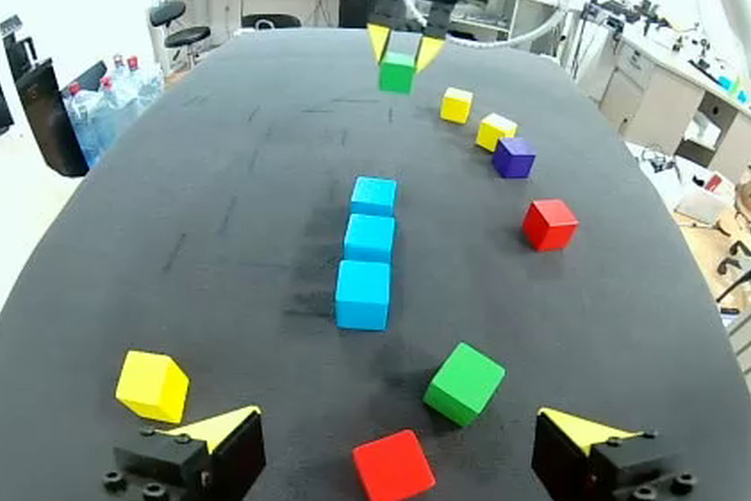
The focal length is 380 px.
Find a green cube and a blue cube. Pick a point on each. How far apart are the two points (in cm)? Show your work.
Green cube: at (470, 377), depth ≈ 18.6 cm
Blue cube: at (363, 282), depth ≈ 21.7 cm
Gap across the image ≈ 7.5 cm
Depth gap = 21.7 - 18.6 = 3.1 cm
Distance = sqrt(gap across the image^2 + depth gap^2) = sqrt(7.5^2 + 3.1^2) = 8.1 cm
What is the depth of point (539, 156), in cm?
38.9
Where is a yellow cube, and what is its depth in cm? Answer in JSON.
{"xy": [152, 389], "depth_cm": 16.0}
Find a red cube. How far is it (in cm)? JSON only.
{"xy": [393, 469], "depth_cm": 15.3}
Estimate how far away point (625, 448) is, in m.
0.067
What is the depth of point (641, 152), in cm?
161.5
